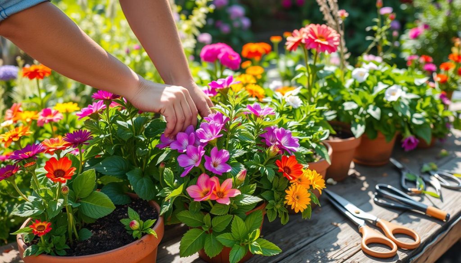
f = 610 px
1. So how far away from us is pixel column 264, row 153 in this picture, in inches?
38.6 in
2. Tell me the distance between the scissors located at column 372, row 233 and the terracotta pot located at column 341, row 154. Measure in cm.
22.5 cm
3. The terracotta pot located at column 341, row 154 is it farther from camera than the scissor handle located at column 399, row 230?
yes
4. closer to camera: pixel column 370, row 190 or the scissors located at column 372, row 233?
the scissors located at column 372, row 233
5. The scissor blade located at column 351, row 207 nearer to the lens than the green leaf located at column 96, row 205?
no
